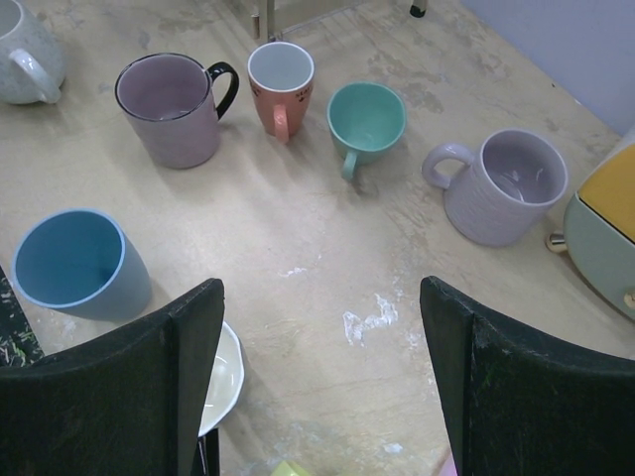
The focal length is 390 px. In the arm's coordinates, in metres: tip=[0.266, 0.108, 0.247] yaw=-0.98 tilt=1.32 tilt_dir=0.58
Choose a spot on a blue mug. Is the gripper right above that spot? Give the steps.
Blue mug: pixel (77, 267)
Spot straight below the gripper: (305, 366)
Offset right in the image ≈ -0.199 m
Offset up in the image ≈ 0.072 m
Image right, in the arm's axes = (cos(yaw), sin(yaw)) = (cos(-0.98), sin(-0.98)) = (0.557, -0.830)
Image up, in the arm's axes = (-sin(yaw), cos(yaw)) = (0.830, 0.557)
Move = offset right × image right + offset up × image up = -0.199 × (0.557, -0.830) + 0.072 × (0.830, 0.557) = (-0.051, 0.205) m
New position = tip + move = (0.266, 0.108) + (-0.051, 0.205) = (0.215, 0.313) m
Distance to move = √((-0.051)² + 0.205²) = 0.211 m
Lined up (within 0.02 m)? 0.211 ≥ 0.02, so no
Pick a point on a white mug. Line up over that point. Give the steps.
White mug: pixel (32, 57)
Spot straight below the gripper: (305, 366)
Offset right in the image ≈ -0.286 m
Offset up in the image ≈ 0.287 m
Image right, in the arm's axes = (cos(yaw), sin(yaw)) = (cos(-0.98), sin(-0.98)) = (0.557, -0.830)
Image up, in the arm's axes = (-sin(yaw), cos(yaw)) = (0.830, 0.557)
Move = offset right × image right + offset up × image up = -0.286 × (0.557, -0.830) + 0.287 × (0.830, 0.557) = (0.079, 0.397) m
New position = tip + move = (0.266, 0.108) + (0.079, 0.397) = (0.345, 0.505) m
Distance to move = √(0.079² + 0.397²) = 0.405 m
Lined up to begin with (within 0.02 m)? 0.405 ≥ 0.02, so no
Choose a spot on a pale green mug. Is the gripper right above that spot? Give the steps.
Pale green mug: pixel (367, 111)
Spot straight below the gripper: (305, 366)
Offset right in the image ≈ 0.067 m
Offset up in the image ≈ 0.280 m
Image right, in the arm's axes = (cos(yaw), sin(yaw)) = (cos(-0.98), sin(-0.98)) = (0.557, -0.830)
Image up, in the arm's axes = (-sin(yaw), cos(yaw)) = (0.830, 0.557)
Move = offset right × image right + offset up × image up = 0.067 × (0.557, -0.830) + 0.280 × (0.830, 0.557) = (0.270, 0.100) m
New position = tip + move = (0.266, 0.108) + (0.270, 0.100) = (0.536, 0.208) m
Distance to move = √(0.270² + 0.100²) = 0.288 m
Lined up (within 0.02 m)? 0.288 ≥ 0.02, so no
